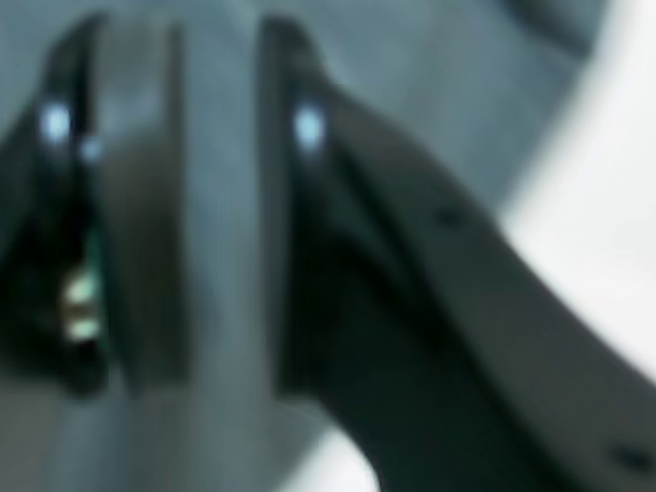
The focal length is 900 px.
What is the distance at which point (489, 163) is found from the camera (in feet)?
0.660

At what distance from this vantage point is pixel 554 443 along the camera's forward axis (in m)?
0.061

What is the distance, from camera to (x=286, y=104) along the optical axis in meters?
0.097

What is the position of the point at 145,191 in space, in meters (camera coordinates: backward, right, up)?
(-0.092, -0.019, 0.006)

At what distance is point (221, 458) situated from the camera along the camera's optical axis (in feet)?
0.636

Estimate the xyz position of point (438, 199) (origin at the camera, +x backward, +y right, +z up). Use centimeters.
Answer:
(-8.7, 1.0, 0.5)

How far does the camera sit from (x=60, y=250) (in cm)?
8.9

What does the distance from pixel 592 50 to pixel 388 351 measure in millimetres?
147

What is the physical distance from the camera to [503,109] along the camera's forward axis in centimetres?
19.9

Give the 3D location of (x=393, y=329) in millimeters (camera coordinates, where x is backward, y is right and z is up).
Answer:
(-83, 5, -7)

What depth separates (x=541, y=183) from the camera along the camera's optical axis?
0.212 meters

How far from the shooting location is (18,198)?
83mm

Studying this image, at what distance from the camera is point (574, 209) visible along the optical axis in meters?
0.217
